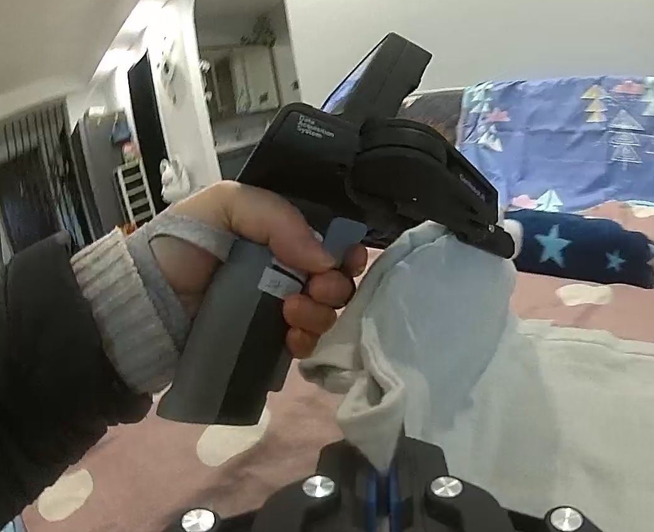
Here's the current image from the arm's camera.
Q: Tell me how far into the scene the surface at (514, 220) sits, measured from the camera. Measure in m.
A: 0.521 m
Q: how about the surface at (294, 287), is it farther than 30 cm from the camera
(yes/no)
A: No
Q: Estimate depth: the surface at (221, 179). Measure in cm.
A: 312.9 cm
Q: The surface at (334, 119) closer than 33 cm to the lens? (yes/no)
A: Yes
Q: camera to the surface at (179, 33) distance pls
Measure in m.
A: 2.715 m
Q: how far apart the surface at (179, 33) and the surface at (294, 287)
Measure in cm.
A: 350.7 cm
